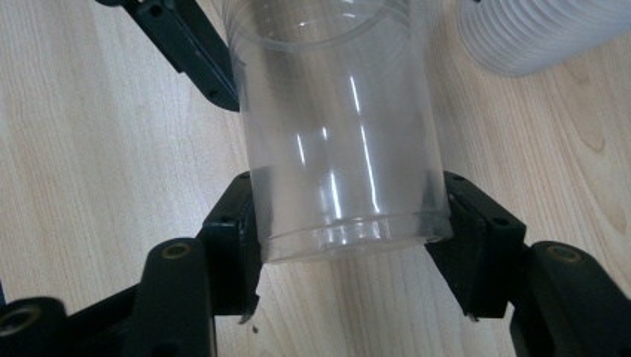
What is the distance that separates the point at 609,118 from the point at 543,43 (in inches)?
3.42

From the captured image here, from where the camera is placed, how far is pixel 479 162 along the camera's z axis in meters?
0.189

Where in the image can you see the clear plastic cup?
[343,134]

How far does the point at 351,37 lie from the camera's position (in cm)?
7.9

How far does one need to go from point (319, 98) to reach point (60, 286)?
186 mm

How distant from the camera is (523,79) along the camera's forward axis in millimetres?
192

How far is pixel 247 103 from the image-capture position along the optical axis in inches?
3.42

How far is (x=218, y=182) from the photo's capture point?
0.180 m

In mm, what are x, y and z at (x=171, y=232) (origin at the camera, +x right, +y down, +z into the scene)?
(-79, 30, 178)

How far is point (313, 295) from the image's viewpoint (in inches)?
7.17

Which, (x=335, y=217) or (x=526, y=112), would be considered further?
(x=526, y=112)

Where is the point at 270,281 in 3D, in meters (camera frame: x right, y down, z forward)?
(-0.025, 0.058, 0.181)

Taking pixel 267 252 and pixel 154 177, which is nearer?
pixel 267 252

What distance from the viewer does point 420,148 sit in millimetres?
81

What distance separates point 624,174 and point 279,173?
0.227 m

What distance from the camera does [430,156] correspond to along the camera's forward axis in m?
0.083

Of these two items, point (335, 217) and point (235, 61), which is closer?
point (335, 217)

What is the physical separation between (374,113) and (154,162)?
0.145 m
